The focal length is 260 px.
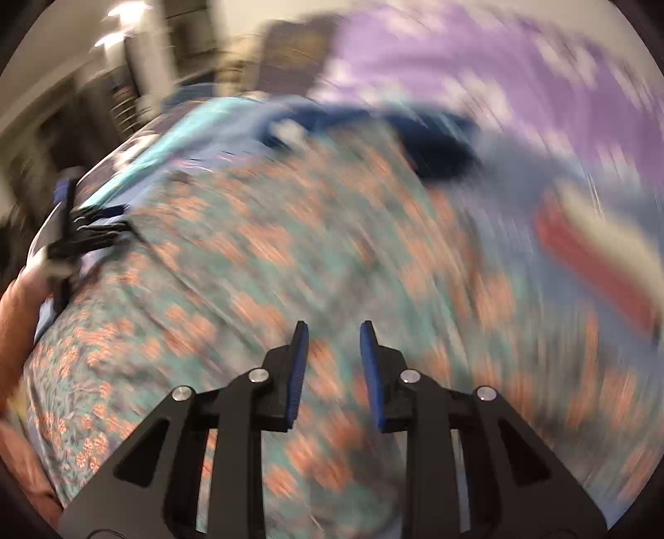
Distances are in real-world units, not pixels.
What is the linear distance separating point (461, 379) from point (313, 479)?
9.4 cm

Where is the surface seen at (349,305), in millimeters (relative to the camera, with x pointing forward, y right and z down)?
(173, 12, 30)

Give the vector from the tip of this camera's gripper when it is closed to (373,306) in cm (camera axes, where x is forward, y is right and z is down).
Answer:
(3.9, 2.6, -0.6)

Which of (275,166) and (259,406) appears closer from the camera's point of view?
(259,406)

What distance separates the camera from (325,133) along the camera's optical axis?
317 mm

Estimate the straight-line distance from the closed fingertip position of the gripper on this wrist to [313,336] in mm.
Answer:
35

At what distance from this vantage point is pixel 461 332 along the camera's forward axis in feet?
0.43

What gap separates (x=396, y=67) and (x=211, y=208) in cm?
84.4

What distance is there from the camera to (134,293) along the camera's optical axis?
0.640 feet

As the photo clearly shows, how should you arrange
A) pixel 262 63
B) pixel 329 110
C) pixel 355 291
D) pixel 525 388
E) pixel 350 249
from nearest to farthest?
pixel 525 388, pixel 355 291, pixel 350 249, pixel 329 110, pixel 262 63

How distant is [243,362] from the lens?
15.0cm

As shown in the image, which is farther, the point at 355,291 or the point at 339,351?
the point at 355,291

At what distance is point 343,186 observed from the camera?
258mm

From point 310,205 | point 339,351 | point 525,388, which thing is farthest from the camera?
point 310,205

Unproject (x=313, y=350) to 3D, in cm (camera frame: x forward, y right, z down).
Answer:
(15.3, -1.2, 5.6)

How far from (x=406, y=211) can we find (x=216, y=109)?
0.76 metres

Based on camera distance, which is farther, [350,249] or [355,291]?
[350,249]

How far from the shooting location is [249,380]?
73 mm

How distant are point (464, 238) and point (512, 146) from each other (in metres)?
0.40

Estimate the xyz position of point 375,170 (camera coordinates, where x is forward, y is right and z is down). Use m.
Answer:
(0.243, 0.044, -0.093)

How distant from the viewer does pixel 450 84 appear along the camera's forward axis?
24.50 inches

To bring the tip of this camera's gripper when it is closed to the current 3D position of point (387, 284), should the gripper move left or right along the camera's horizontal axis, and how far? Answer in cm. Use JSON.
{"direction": "right", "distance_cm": 3.8}

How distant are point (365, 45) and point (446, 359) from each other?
42.66 inches

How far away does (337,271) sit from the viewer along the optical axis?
0.19 m

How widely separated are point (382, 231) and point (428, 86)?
30.55 inches

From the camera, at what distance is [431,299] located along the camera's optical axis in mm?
158

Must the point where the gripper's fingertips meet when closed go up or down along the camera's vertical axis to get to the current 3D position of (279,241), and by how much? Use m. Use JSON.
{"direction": "up", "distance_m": 0.055}
